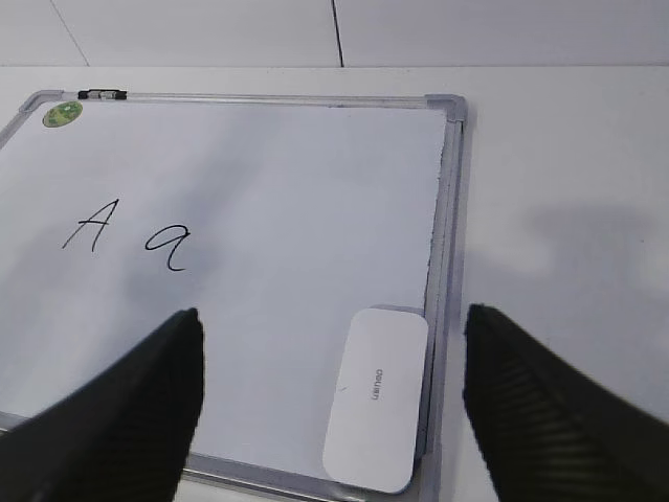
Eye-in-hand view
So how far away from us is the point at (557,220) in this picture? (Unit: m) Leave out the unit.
0.483
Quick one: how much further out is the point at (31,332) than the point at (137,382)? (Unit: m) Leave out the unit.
0.400
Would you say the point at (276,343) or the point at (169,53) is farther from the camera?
point at (169,53)
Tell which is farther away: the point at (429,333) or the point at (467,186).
point at (467,186)
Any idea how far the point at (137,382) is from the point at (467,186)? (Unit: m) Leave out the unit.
0.476
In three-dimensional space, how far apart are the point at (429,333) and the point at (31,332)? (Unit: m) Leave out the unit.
0.365
